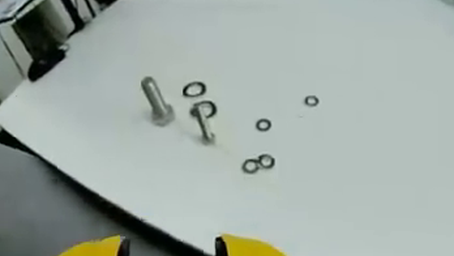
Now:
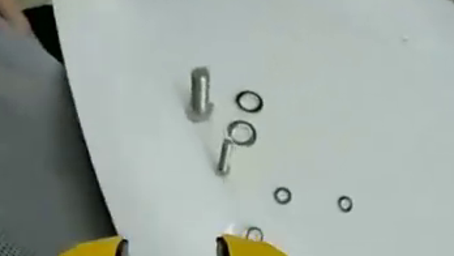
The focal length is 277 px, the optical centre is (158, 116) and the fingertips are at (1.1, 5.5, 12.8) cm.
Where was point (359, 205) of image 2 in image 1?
[322, 97]
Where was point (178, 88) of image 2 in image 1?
[135, 112]
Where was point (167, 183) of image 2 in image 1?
[173, 172]
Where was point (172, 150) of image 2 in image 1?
[161, 150]
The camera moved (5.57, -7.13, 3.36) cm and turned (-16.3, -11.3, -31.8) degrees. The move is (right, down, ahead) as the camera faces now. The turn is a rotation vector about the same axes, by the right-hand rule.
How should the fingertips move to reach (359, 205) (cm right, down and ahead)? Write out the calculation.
Match in image 1: (322, 97)
Lens distortion: too large to triangulate
Depth by eye ≈ 23.2 cm
Right of the camera ≈ 21.9 cm
Down from the camera ≈ 9.7 cm
Offset = (right, down, depth) - fingertips = (21.9, 9.7, 23.2) - (1.1, 5.5, 12.8) = (20.8, 4.2, 10.4) cm
Between the fingers? no
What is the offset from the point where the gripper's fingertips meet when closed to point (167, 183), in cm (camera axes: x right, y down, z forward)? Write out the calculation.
Match in image 1: (173, 172)
Lens distortion: small
Corrected for the turn = (173, 172) rotated by (16.3, 11.3, 31.8) degrees = (215, 111)
Parallax in y = 111 - 183 = -72 px
Pixels from centre = 111 - 116 = -5 px
Depth = (focal length * move down - pixels from centre * move ahead) / parallax = (277 * (-7.13) - (-5) * 3.36) / (-72) = (-1975.01 - (-16.8)) / (-72) = -1958.21 / (-72) = 27.2 cm
Right of the camera = (x - centre x) * depth / focal length = (167 - 158) * 27.2 / 277 = 0.9 cm
Down from the camera = (y - centre y) * depth / focal length = (183 - 116) * 27.2 / 277 = 6.6 cm
Offset = (right, down, depth) - fingertips = (0.9, 6.6, 27.2) - (1.1, 5.5, 12.8) = (-0.2, 1.1, 14.4) cm
Between the fingers? no
